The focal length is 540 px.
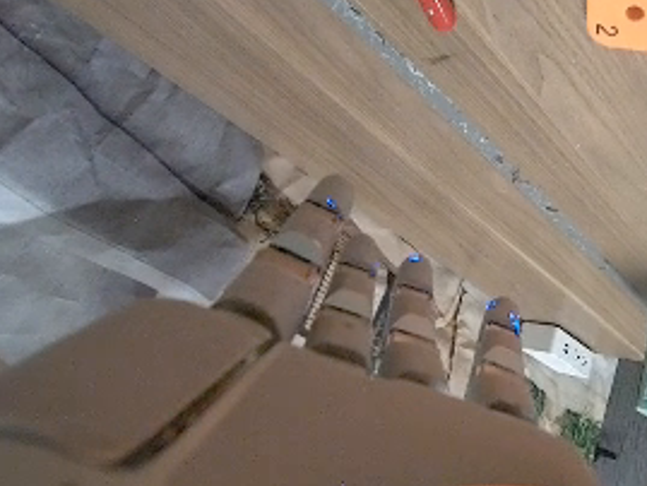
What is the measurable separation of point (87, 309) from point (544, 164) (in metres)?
0.39

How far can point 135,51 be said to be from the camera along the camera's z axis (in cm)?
53.1

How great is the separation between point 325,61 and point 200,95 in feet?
0.60

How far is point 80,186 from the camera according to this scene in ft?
1.78

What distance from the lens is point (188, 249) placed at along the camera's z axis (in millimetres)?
556

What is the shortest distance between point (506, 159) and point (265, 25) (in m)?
0.20

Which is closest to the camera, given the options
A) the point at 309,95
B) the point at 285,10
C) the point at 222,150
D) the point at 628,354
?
the point at 285,10

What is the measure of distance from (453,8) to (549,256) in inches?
13.42

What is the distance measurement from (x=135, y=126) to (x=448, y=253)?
36.3 cm

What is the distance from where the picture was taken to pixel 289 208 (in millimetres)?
615

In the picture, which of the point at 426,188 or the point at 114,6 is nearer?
the point at 114,6

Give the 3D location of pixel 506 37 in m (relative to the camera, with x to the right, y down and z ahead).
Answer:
(0.106, -0.111, 0.299)

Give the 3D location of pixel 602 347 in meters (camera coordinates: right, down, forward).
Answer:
(0.460, 0.162, 0.809)

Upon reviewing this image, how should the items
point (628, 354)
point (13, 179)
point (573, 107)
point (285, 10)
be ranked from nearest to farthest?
point (573, 107)
point (285, 10)
point (13, 179)
point (628, 354)

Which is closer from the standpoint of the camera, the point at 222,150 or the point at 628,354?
the point at 222,150

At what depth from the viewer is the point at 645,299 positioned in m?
0.56

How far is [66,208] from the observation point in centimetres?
54.0

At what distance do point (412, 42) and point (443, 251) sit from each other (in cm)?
37.3

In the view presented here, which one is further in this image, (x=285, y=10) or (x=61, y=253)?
(x=61, y=253)

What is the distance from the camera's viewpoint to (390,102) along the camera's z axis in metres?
0.42

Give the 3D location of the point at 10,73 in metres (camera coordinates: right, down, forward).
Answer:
(-0.230, -0.121, 0.503)

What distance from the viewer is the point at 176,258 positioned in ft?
1.80

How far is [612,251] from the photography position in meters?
0.48
